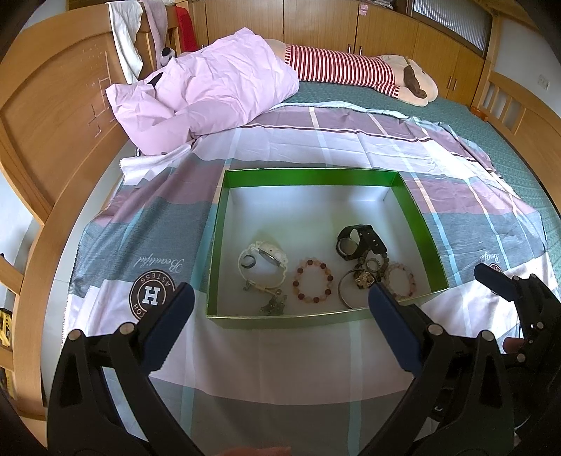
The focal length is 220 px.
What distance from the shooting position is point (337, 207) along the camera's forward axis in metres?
0.345

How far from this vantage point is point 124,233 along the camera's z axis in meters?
0.283

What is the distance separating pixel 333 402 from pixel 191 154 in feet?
1.570

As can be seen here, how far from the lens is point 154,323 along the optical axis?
64mm

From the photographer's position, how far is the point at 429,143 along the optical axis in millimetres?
487

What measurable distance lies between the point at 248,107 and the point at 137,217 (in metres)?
0.371

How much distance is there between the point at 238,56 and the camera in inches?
18.77

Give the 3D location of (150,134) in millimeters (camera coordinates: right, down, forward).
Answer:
(-268, -183, 362)

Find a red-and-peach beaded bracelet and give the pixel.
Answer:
[313,279]

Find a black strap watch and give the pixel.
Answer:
(354, 241)

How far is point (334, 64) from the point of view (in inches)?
28.06

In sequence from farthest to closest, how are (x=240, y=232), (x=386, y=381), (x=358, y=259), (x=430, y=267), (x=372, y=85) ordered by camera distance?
(x=372, y=85) → (x=240, y=232) → (x=358, y=259) → (x=430, y=267) → (x=386, y=381)

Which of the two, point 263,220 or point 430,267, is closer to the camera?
point 430,267

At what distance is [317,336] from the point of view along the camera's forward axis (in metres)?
0.229

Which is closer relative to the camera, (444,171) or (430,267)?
(430,267)

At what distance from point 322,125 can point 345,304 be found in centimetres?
45.1

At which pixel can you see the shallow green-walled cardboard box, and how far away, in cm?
[309,174], 30.5 cm

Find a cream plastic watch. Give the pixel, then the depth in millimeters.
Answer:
(264, 255), 267 millimeters

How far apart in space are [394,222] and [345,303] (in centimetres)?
16.1

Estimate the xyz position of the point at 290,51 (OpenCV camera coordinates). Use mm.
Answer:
(41, -709, 685)

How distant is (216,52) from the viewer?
0.463m
